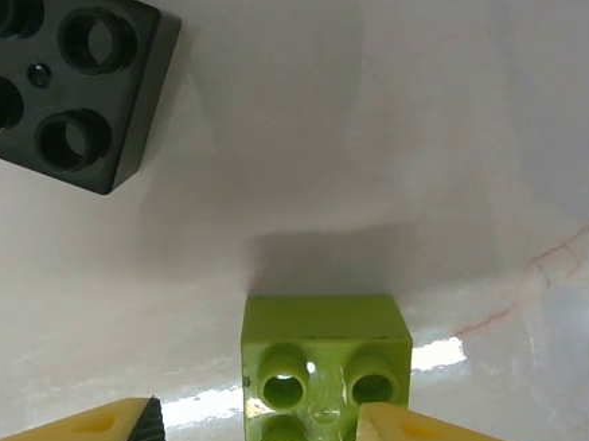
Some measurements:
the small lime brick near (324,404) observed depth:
99 millimeters.
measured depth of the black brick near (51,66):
81 millimeters.
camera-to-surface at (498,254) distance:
112 millimeters.
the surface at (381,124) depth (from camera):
104 millimeters.
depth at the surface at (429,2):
98 millimeters.
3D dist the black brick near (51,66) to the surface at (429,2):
66 millimeters.
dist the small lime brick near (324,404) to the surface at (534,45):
77 millimeters.
